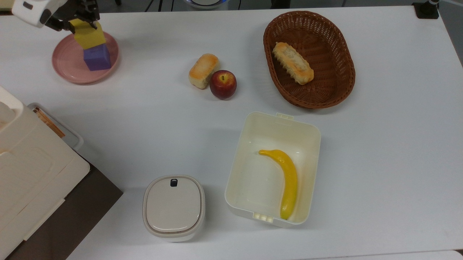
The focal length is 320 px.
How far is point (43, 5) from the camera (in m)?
0.65
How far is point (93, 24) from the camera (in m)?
0.85
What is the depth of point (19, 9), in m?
0.66
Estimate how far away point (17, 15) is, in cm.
66.0
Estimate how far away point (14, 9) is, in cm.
65.8
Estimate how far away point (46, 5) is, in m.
0.66
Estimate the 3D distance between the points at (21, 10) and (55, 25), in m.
0.14
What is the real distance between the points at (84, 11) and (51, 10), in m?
0.12
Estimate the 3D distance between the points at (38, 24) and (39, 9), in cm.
3.0
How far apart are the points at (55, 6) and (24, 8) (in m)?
0.06
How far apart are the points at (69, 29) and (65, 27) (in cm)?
1.4
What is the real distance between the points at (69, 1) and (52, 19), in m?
0.13
